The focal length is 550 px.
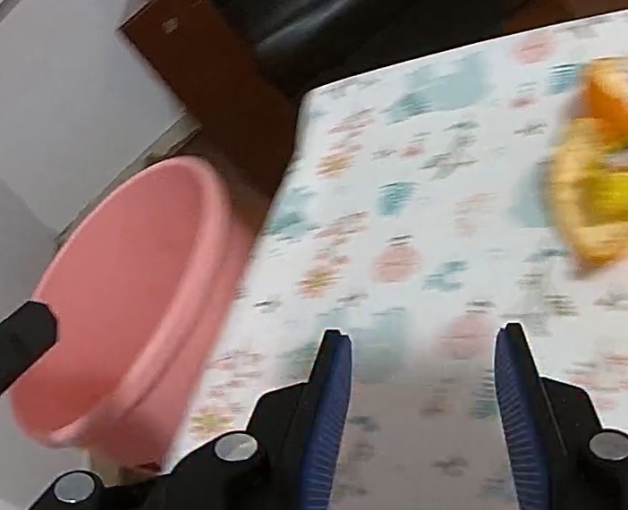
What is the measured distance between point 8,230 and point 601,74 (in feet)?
6.08

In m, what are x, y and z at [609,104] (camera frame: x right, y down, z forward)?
(0.118, -0.060, 0.193)

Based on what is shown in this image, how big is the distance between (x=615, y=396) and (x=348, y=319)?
0.13 metres

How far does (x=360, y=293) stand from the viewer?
260 millimetres

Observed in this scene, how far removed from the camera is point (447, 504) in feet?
0.58

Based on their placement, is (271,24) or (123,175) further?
(123,175)

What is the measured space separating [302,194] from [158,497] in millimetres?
255

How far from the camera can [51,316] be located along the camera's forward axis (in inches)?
7.52

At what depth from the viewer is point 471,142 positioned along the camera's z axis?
27.2 centimetres

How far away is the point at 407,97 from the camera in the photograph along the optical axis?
31.8cm

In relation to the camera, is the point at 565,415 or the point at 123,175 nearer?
the point at 565,415

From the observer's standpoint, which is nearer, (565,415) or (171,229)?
(565,415)

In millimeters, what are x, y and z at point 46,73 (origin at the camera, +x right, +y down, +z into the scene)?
(-912, -560, 1606)

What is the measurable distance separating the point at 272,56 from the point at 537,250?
93.6 centimetres

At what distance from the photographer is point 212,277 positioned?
0.29m

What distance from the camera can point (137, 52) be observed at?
98.4cm

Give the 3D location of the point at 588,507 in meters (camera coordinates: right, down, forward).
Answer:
(0.037, 0.037, 0.066)

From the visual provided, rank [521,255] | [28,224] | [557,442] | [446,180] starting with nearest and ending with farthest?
[557,442] < [521,255] < [446,180] < [28,224]

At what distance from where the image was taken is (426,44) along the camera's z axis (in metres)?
1.14

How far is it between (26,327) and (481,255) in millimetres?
186

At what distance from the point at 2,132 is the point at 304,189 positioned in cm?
175.3

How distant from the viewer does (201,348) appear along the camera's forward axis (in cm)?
28.9

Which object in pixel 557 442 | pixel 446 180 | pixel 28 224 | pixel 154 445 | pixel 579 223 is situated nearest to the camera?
pixel 557 442
